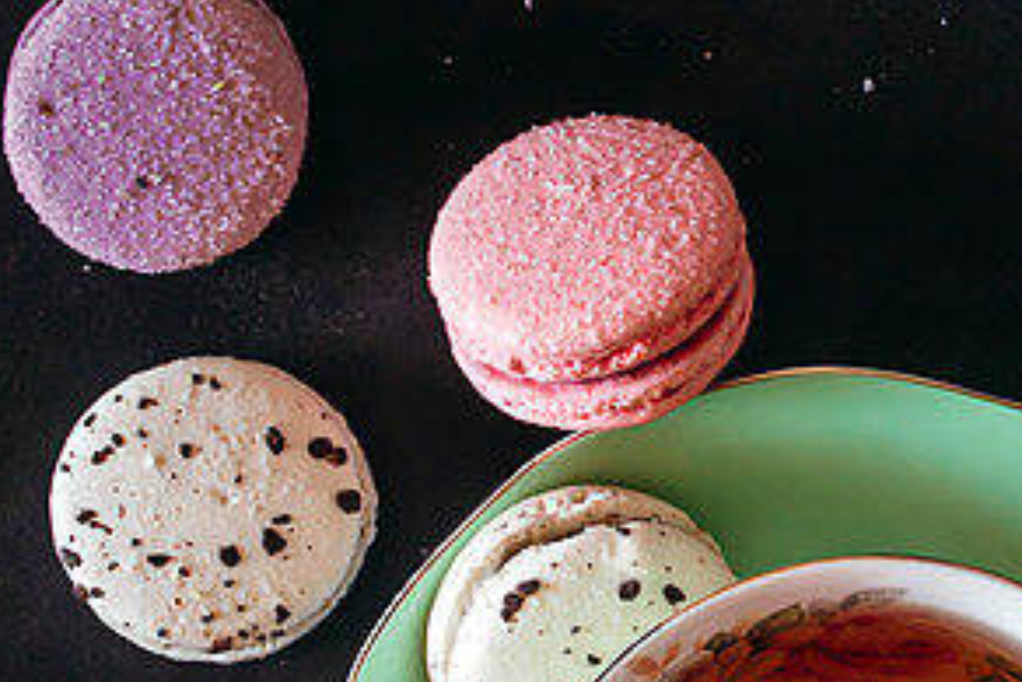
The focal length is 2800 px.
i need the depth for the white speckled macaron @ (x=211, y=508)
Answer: about 40.0 centimetres
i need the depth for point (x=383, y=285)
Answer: about 41.5 centimetres
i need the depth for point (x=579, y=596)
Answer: about 37.0 centimetres
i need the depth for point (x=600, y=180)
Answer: about 39.1 centimetres
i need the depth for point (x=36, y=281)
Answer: about 41.3 centimetres
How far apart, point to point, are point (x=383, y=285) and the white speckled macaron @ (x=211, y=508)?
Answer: about 4.2 centimetres
